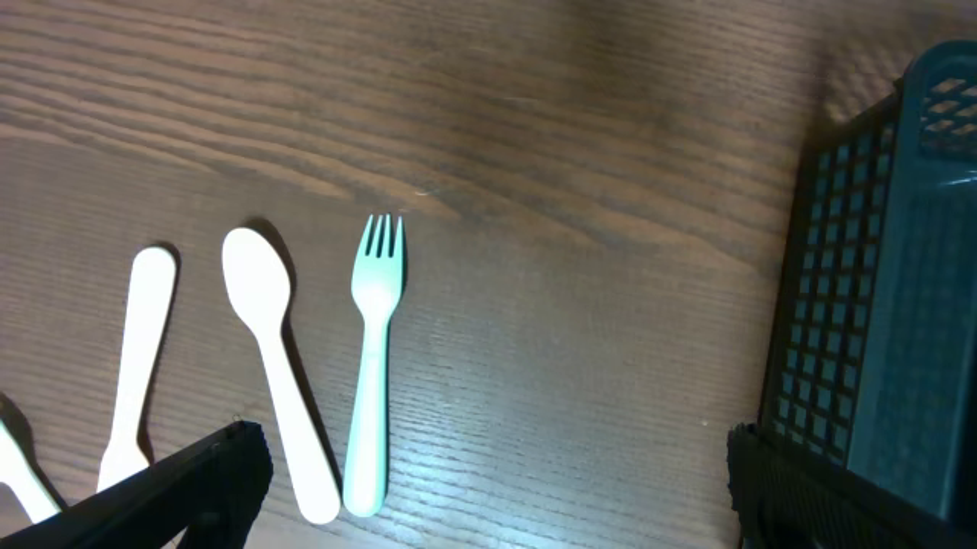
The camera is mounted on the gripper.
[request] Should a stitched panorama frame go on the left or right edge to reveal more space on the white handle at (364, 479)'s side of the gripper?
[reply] left
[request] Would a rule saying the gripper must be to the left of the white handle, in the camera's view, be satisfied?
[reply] no
